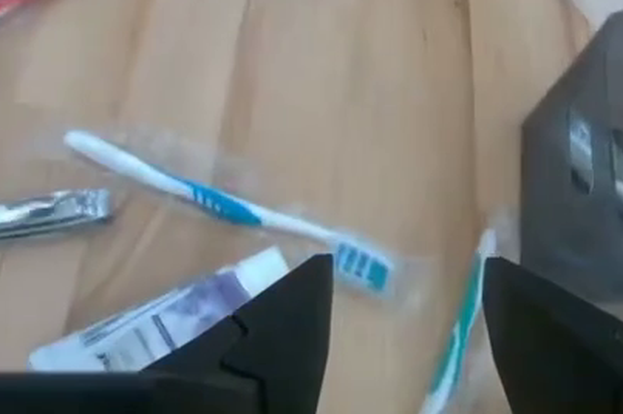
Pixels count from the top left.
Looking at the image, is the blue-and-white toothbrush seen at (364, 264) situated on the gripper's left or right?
left

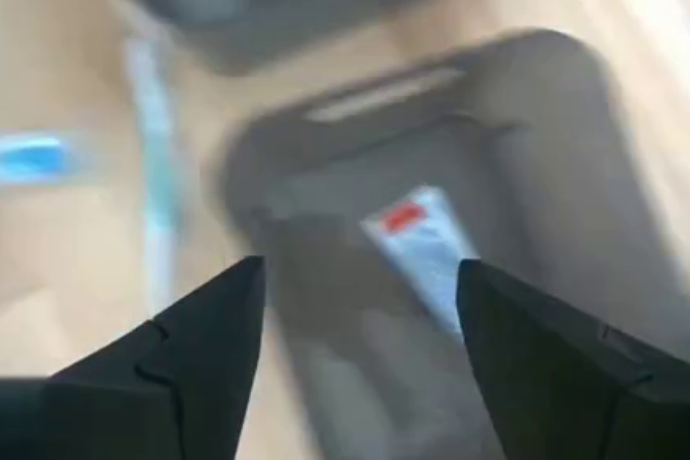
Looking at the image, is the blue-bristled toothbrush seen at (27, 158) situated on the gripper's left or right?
left

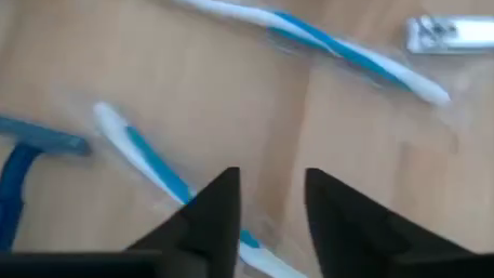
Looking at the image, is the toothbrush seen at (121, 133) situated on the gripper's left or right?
left

